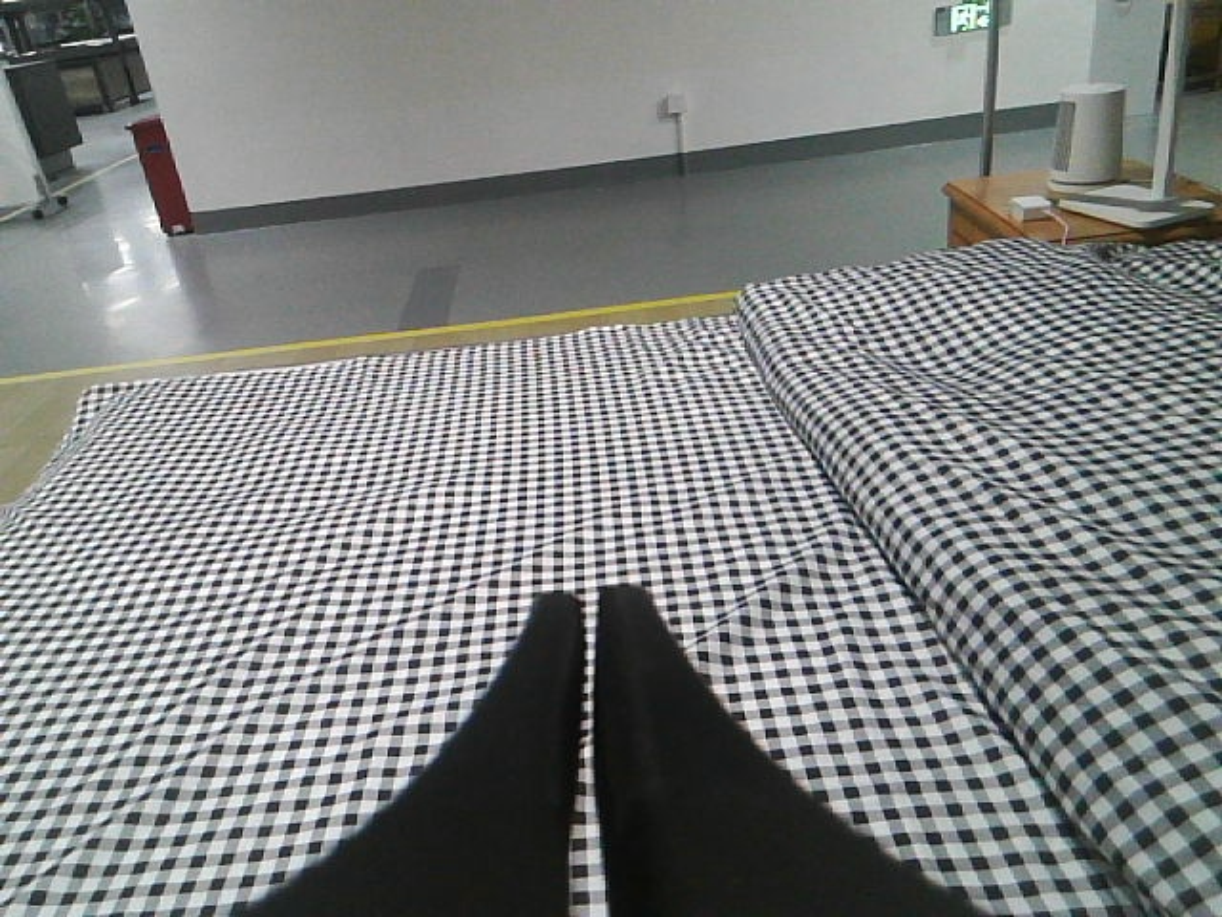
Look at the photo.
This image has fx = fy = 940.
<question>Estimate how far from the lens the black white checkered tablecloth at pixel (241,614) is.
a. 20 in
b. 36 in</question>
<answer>b. 36 in</answer>
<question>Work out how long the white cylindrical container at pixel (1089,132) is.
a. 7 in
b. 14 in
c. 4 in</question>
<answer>a. 7 in</answer>
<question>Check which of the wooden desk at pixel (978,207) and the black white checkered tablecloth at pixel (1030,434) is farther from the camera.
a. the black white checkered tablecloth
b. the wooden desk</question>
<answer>b. the wooden desk</answer>
